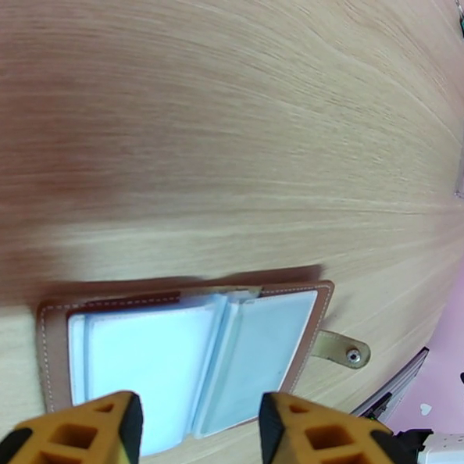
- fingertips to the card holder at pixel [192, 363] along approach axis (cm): 4.3
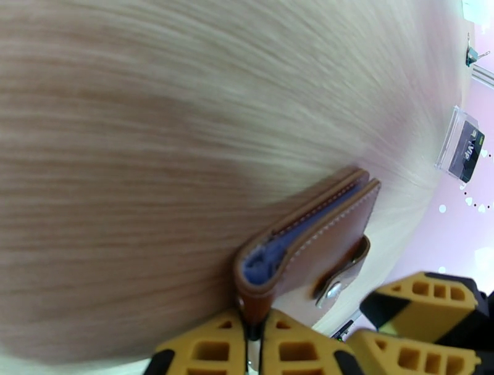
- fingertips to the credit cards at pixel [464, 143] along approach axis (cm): 23.9
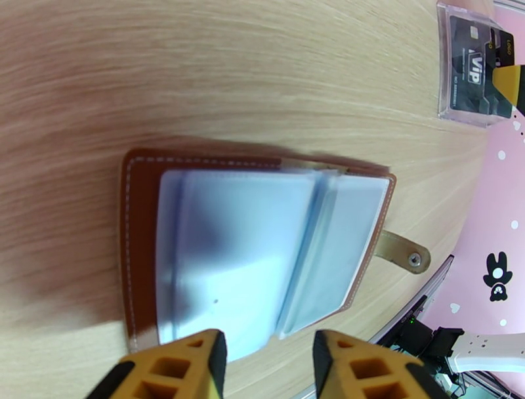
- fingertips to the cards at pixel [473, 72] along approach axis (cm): 13.8
